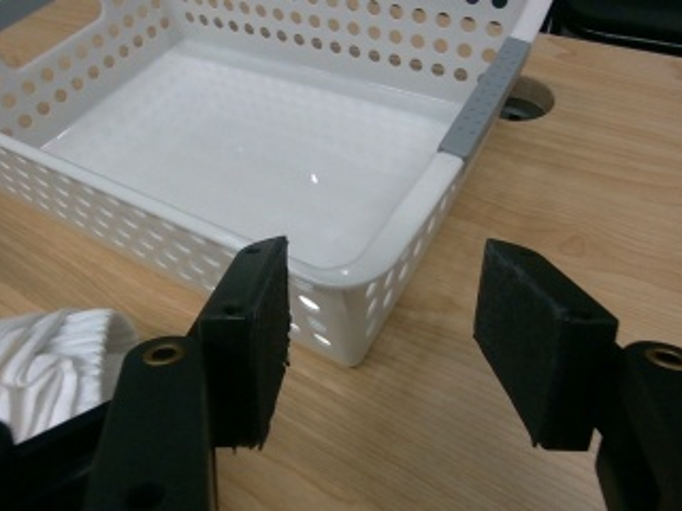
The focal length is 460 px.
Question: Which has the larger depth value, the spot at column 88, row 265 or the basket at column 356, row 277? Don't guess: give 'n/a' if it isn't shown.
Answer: the spot at column 88, row 265

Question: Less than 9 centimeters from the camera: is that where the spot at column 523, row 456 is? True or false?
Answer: false

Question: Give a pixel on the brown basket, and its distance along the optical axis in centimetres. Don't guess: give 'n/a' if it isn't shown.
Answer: n/a

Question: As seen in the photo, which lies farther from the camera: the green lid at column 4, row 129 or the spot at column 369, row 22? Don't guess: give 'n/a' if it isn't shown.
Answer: n/a

